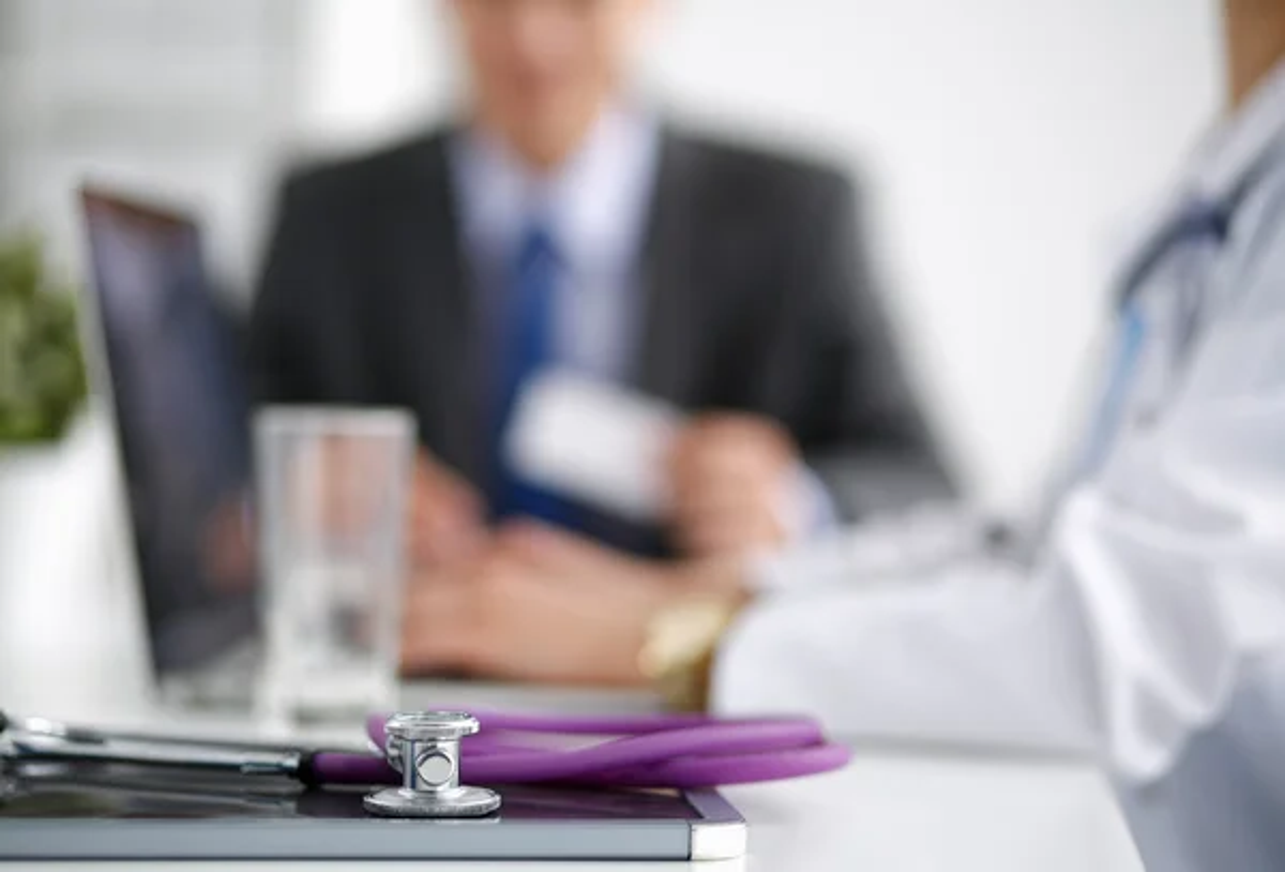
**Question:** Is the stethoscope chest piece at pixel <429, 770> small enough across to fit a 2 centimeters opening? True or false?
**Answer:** False.

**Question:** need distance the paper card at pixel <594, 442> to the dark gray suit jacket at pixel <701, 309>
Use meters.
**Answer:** About 0.476 meters.

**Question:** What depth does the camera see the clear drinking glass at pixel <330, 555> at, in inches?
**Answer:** About 39.4 inches.

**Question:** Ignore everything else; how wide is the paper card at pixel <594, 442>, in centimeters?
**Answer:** About 9.8 centimeters.

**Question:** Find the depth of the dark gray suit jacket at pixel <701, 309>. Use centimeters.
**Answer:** About 201.5 centimeters.

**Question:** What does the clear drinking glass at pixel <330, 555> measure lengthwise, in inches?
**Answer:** About 4.6 inches.

